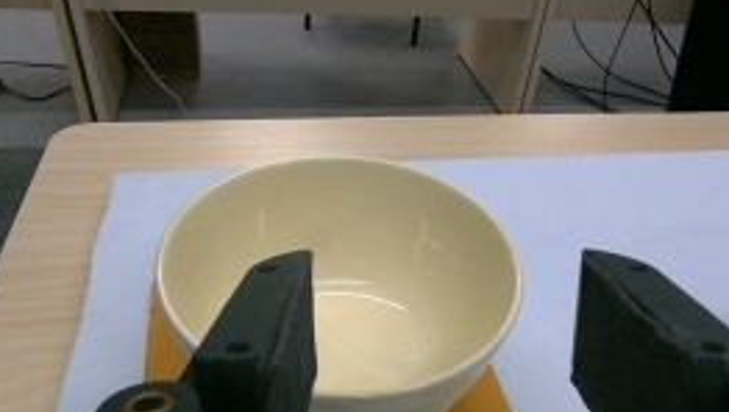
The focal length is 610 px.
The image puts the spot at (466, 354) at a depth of twenty-one centimetres.
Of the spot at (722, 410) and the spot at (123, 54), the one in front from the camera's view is the spot at (722, 410).
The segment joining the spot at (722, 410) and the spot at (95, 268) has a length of twenty-eight centimetres.
